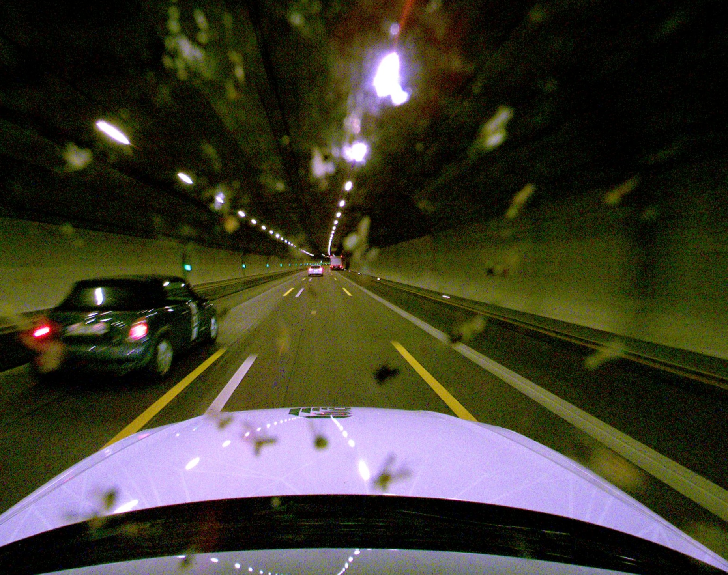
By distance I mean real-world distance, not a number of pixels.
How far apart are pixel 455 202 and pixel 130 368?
14.1m

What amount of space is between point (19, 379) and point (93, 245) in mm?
14424

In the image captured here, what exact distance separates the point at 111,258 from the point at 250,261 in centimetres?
3389

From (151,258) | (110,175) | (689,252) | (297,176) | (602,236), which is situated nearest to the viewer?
(689,252)

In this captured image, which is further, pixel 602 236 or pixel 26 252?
pixel 26 252

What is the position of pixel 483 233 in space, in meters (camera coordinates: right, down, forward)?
(4.29, -1.99, 14.76)

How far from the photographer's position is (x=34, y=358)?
10.9 ft

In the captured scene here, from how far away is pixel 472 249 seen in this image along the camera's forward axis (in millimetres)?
15928

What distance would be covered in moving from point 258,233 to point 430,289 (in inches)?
958

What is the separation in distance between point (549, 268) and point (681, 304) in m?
3.83

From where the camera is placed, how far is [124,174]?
12700mm

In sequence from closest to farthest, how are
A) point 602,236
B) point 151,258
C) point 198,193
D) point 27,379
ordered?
point 27,379, point 602,236, point 198,193, point 151,258

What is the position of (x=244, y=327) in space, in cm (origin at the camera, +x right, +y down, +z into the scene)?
(-294, 97, 909)

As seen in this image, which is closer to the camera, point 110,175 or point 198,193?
point 110,175

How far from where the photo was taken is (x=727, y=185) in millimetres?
6309

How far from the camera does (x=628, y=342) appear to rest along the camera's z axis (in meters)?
7.38

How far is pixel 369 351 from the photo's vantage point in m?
6.75

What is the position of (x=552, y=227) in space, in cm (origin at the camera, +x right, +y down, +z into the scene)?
(483, -156, 1065)

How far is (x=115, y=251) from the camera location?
1666cm

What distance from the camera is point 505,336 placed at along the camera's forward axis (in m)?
8.19

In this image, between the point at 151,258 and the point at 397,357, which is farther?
the point at 151,258

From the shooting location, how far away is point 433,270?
69.2 feet

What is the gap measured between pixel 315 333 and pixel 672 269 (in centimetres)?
653
